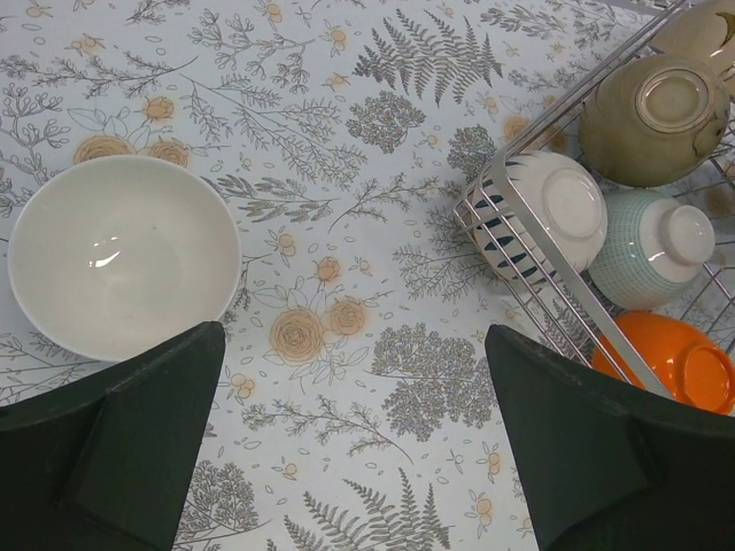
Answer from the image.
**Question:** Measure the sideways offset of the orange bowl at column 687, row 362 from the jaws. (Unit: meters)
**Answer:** right: 0.245

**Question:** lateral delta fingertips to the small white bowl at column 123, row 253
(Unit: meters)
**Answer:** left: 0.153

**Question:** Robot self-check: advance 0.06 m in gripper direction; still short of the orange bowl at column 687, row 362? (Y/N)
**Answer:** Y

